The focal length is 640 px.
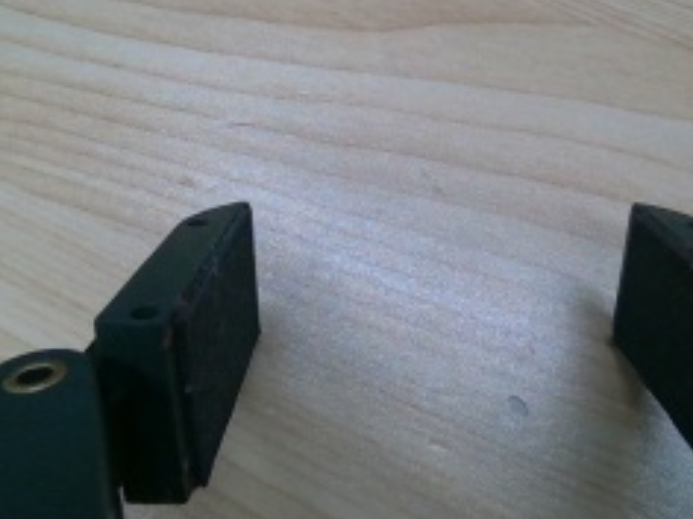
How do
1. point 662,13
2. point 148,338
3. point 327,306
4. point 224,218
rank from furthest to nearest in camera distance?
point 662,13
point 327,306
point 224,218
point 148,338

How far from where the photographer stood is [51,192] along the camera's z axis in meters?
0.12

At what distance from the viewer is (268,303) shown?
11.0 centimetres

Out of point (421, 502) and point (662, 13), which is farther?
point (662, 13)

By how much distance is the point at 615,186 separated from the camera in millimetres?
116

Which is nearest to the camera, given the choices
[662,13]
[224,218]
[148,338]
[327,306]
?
[148,338]

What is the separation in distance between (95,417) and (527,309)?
7.2cm

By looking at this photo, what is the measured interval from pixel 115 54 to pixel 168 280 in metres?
0.09

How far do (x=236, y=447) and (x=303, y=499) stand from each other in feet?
0.04

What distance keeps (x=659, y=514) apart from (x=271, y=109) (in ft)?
0.32

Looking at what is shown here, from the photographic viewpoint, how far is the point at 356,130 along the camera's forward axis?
4.93 inches

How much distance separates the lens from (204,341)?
0.07 m

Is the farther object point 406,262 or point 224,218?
point 406,262

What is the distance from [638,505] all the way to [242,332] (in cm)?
6.3

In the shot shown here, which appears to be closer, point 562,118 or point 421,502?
point 421,502

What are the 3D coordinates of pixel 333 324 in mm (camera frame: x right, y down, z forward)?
(-2, 11, 108)

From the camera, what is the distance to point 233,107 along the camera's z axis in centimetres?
13.0

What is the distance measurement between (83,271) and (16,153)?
0.104 ft

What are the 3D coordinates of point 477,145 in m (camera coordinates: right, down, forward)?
(0.026, -0.022, 0.122)

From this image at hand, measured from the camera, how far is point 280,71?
0.438ft

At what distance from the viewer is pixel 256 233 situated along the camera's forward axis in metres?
0.12

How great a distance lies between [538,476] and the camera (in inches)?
3.74

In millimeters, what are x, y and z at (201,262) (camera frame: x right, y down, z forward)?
(-16, 0, 71)
